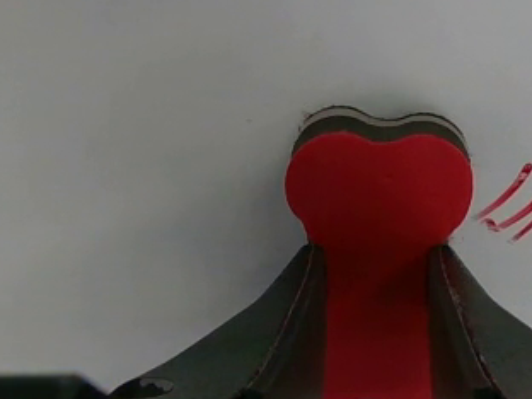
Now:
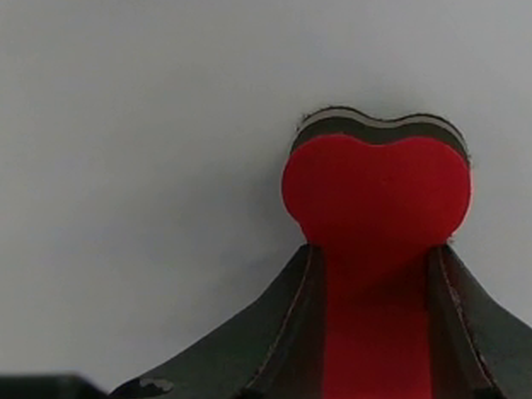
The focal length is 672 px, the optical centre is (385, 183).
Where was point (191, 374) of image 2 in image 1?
on the gripper
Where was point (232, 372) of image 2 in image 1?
on the gripper
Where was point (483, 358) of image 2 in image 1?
on the gripper
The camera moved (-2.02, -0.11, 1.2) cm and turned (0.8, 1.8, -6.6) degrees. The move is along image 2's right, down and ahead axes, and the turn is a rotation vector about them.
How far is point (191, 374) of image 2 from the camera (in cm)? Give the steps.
In image 1: it moves with the camera, so can't triangulate
Depth by eye ≈ 7.9 cm
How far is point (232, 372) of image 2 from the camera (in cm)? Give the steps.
In image 1: it moves with the camera, so can't triangulate
Depth by eye ≈ 8.0 cm
